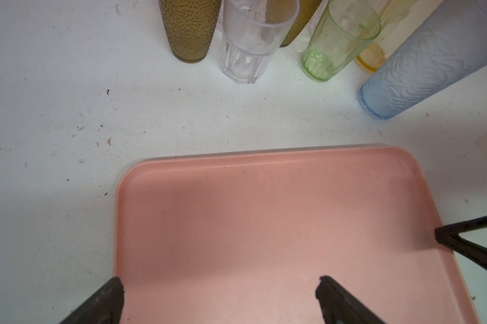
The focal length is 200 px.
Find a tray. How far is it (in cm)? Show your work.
Location: (233, 229)
Endpoints: (114, 252), (451, 252)
Apparent span = 451 - 114 = 337 px
Physical span: about 40.2 cm
Distance = focal length * physical span / apparent span = 200 * 40.2 / 337 = 23.9 cm
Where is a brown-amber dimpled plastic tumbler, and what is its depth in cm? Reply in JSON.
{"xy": [189, 16], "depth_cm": 22.0}
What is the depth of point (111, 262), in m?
0.198
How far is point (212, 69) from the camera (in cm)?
29.0
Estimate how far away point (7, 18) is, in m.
0.260
